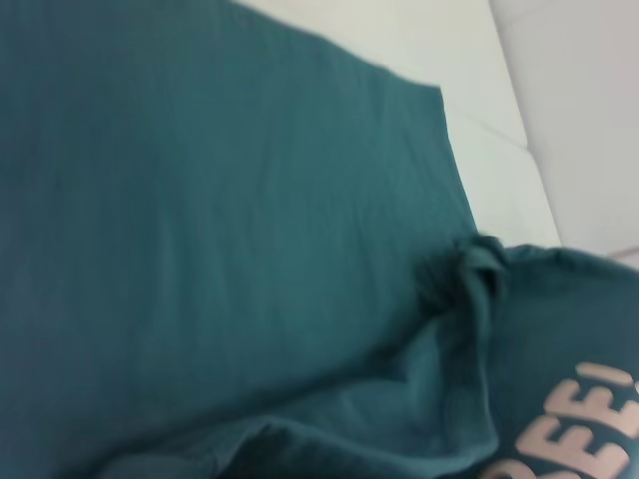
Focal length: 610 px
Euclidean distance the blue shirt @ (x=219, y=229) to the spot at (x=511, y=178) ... 54 cm
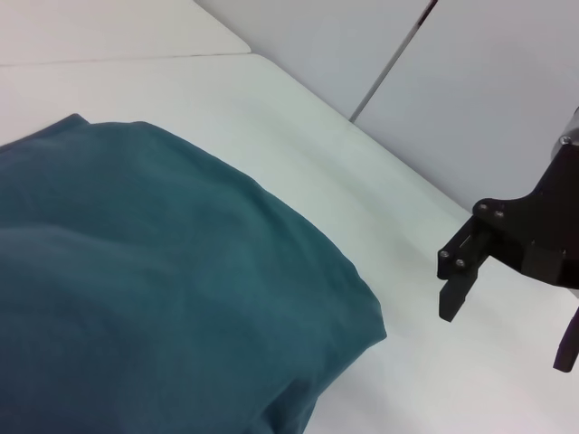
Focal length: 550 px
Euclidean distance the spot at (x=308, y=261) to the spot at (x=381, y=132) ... 48 cm
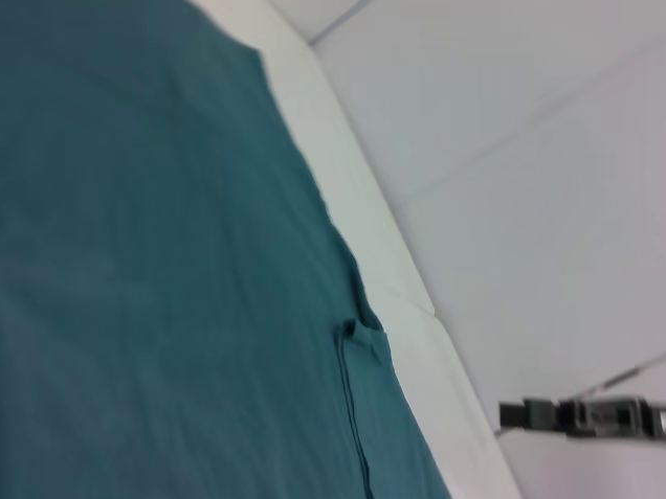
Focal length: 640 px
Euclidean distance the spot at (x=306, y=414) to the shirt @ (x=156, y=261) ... 15 cm
